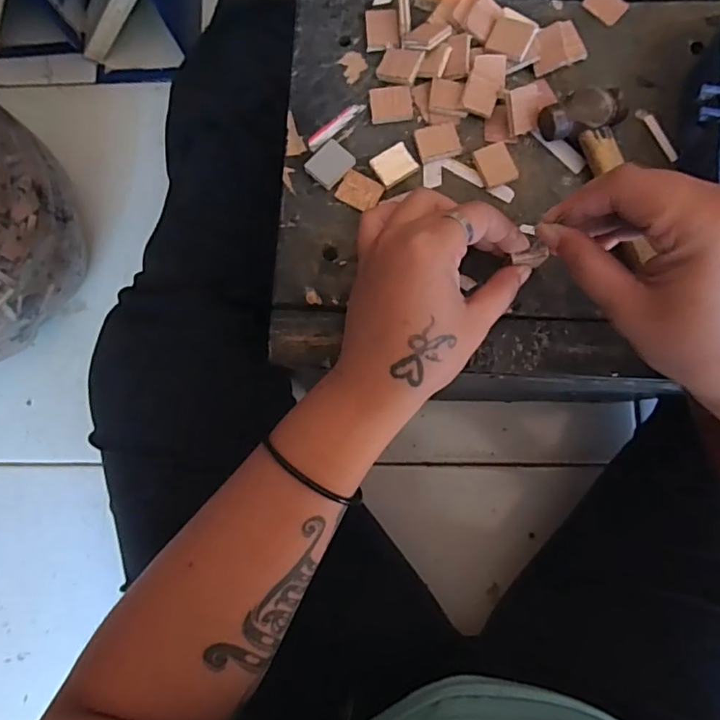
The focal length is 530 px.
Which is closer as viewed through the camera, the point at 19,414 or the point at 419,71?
the point at 419,71

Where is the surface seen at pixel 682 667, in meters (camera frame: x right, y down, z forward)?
(0.192, 0.183, 0.321)

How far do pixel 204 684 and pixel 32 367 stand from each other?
1.313ft

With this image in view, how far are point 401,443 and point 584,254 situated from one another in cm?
29.4

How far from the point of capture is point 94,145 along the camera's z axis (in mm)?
559

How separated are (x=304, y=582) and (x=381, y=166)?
234 millimetres

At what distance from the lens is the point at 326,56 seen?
328 mm

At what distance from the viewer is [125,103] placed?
0.555 metres

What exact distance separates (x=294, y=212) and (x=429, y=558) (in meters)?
0.328

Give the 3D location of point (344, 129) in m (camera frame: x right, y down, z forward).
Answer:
(-0.009, -0.141, 0.321)

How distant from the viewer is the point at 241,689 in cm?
24.9

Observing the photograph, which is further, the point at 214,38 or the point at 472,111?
the point at 214,38

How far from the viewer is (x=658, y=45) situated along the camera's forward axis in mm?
322

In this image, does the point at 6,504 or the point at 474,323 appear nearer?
the point at 474,323

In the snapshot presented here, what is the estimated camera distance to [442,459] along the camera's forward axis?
49.2 cm

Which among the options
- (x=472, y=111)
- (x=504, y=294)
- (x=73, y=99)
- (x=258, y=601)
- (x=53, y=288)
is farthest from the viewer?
(x=73, y=99)

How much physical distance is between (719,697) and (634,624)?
5.2 cm

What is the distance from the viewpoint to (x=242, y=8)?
49.4 cm

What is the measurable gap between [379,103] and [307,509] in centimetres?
23.8

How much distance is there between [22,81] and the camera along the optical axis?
0.572 m

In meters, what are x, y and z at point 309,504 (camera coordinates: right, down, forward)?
(-0.024, 0.068, 0.250)

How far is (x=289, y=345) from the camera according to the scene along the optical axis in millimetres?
302

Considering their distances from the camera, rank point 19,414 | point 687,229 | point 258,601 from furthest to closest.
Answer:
point 19,414, point 258,601, point 687,229
